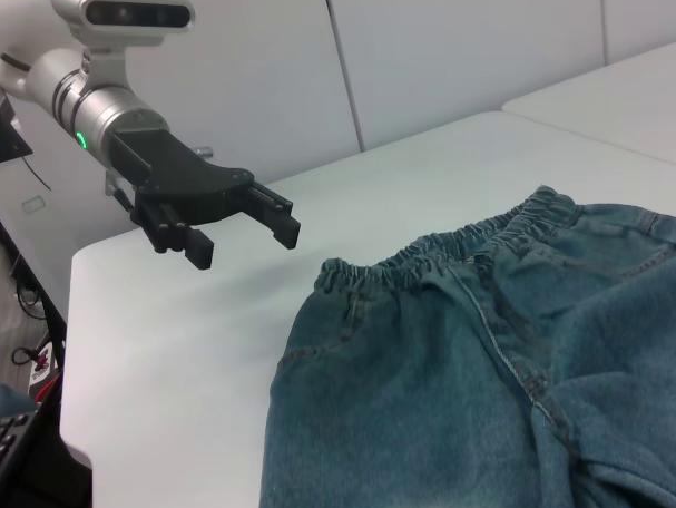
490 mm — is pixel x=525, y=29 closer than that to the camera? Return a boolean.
False
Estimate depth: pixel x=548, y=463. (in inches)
It's roughly 14.0 in from the lens.
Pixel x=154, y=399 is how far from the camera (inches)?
The depth is 20.4 in.
